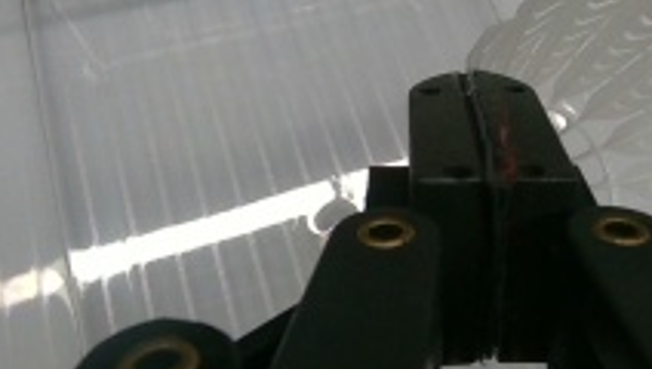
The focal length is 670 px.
**Question:** What's the depth to the spot at pixel (266,250)? Round it.
**Answer:** 20 centimetres

**Question:** Relative to the camera, is the spot at pixel (487,262) nearer than the spot at pixel (272,7)? Reply YES or NO.
**Answer:** YES

**Question:** How far off is the spot at pixel (1,139) from the spot at pixel (272,7)? Round it.
**Answer:** 9 centimetres

**Question:** Depth difference? the spot at pixel (339,10) vs. the spot at pixel (112,361). Round it.
**Answer:** 17 centimetres

**Question:** Camera distance of the spot at pixel (330,63)? Round it.
**Answer:** 23 centimetres

**Question:** How far from the camera would you say the spot at pixel (1,139) is? Round it.
**Answer:** 22 centimetres

